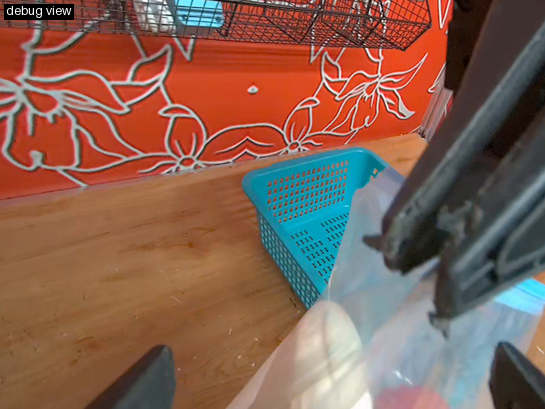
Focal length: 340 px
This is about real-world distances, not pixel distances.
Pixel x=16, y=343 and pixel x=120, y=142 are 11.4 inches apart.
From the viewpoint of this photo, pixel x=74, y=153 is 22.8 inches away.
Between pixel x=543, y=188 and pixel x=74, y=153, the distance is 24.8 inches.
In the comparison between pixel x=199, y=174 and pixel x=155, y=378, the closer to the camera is pixel x=155, y=378.
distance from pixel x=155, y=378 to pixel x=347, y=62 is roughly 28.1 inches
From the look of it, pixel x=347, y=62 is 27.6 inches from the camera.
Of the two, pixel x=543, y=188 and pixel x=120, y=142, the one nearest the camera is pixel x=543, y=188.
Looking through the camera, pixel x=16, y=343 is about 16.6 inches away.
